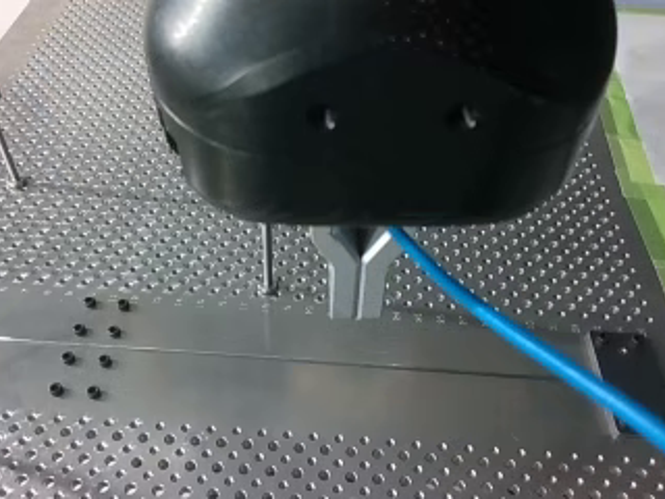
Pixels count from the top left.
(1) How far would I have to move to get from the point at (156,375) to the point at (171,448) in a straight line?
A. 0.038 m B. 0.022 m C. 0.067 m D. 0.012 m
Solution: C. 0.067 m
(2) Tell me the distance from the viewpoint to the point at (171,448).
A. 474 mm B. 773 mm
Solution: A. 474 mm
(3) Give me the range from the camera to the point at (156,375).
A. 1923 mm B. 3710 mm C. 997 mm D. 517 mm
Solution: D. 517 mm
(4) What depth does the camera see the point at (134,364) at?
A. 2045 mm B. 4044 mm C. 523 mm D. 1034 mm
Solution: C. 523 mm
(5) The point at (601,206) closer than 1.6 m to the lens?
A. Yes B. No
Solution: A. Yes
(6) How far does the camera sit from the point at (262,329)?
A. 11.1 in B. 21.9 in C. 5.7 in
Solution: B. 21.9 in
